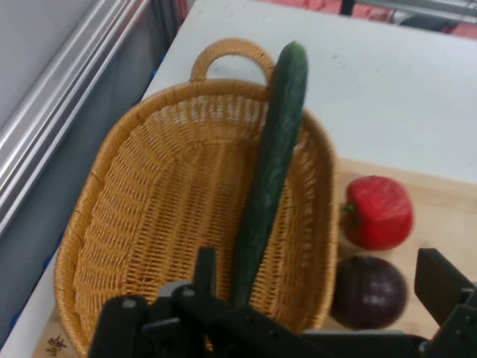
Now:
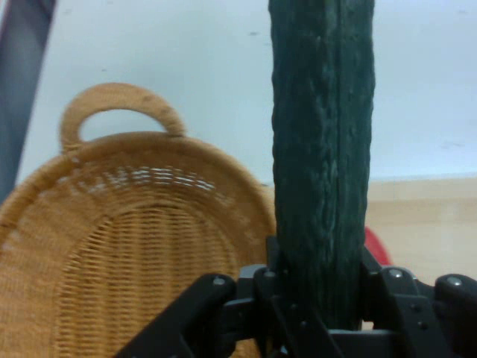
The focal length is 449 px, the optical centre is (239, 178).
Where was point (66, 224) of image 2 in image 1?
[172, 138]
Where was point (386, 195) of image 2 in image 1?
[417, 183]
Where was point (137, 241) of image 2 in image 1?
[219, 164]
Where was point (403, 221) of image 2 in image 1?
[427, 201]
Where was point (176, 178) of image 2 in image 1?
[260, 126]
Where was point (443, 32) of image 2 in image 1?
out of view
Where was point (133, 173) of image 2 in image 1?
[229, 115]
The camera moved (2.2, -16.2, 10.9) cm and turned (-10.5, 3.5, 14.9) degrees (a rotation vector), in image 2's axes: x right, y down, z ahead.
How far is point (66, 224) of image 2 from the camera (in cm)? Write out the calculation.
Same point in image 1: (172, 138)
Lens distortion: small
Without the rotation = (172, 138) rotated by (10.5, -3.5, -14.9) degrees = (122, 76)
Disparity in y = 76 - 224 = -148 px
Pixels from centre = 76 - 178 = -102 px
Depth = (focal length * move down - pixels from centre * move ahead) / disparity = (449 * (-16.2) - (-102) * 10.9) / (-148) = (-7273.8 - (-1111.8)) / (-148) = -6162 / (-148) = 41.6 cm
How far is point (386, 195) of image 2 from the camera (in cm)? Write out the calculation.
Same point in image 1: (417, 183)
Lens distortion: small
Without the rotation = (417, 183) rotated by (10.5, -3.5, -14.9) degrees = (375, 59)
Disparity in y = 59 - 195 = -136 px
Pixels from centre = 59 - 178 = -119 px
Depth = (focal length * move down - pixels from centre * move ahead) / disparity = (449 * (-16.2) - (-119) * 10.9) / (-136) = (-7273.8 - (-1297.1)) / (-136) = -5976.7 / (-136) = 43.9 cm
